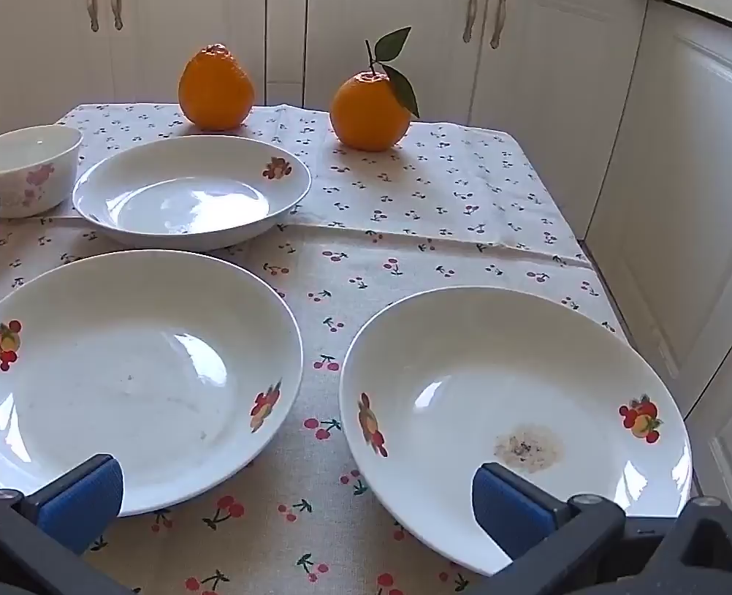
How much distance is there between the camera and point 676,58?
0.901 metres

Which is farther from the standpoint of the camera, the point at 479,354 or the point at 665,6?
the point at 665,6

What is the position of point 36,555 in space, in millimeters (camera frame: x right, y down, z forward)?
(-45, 36, 59)

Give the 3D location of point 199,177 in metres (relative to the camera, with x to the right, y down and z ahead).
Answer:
(-0.141, -0.105, 0.447)

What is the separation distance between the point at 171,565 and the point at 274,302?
141mm

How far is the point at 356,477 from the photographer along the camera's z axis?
0.238 metres

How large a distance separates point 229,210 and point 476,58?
90.7 centimetres

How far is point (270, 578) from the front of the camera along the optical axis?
191 millimetres

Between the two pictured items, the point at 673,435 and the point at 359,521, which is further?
the point at 673,435

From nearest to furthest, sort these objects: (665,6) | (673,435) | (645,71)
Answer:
(673,435) → (665,6) → (645,71)

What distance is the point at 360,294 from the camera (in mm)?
349

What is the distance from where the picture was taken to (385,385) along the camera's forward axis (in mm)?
267

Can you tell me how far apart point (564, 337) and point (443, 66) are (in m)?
0.975

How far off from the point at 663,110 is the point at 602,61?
197 mm

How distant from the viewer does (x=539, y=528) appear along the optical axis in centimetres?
9.4

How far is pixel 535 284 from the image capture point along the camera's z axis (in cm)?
38.2

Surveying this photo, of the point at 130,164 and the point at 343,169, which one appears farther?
the point at 343,169

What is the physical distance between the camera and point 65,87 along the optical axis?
111.4cm

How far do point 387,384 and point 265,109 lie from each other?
0.463 m

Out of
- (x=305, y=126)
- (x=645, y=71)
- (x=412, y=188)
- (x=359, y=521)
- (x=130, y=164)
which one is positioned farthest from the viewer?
(x=645, y=71)

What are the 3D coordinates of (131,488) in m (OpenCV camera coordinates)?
(-0.100, 0.082, 0.209)

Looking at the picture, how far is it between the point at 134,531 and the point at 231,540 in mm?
42

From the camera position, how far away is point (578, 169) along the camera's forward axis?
1256mm
